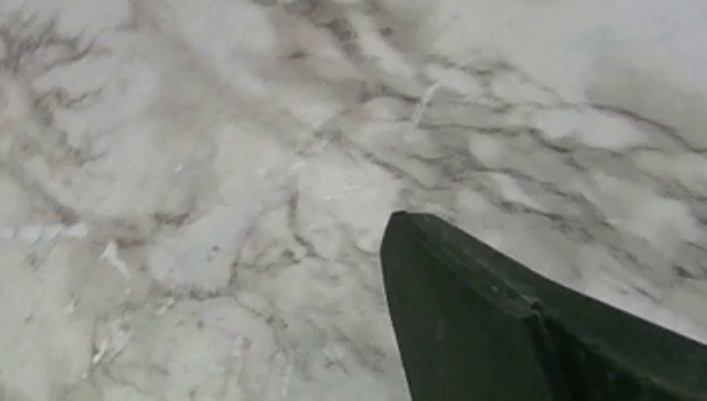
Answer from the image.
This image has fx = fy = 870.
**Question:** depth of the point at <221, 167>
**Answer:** The point at <221, 167> sits about 345 mm away.

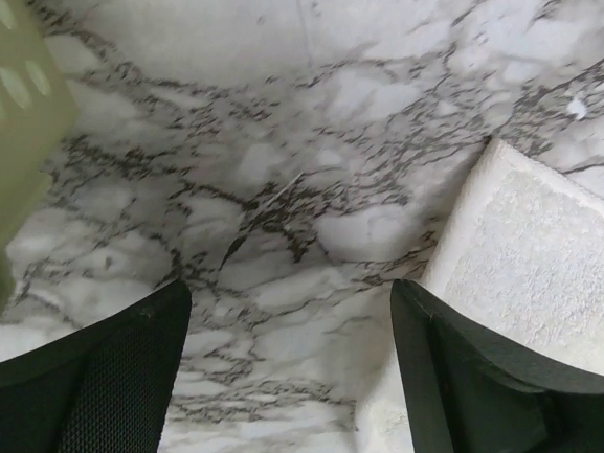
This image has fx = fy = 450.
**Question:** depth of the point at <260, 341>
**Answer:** The point at <260, 341> sits about 175 mm away.

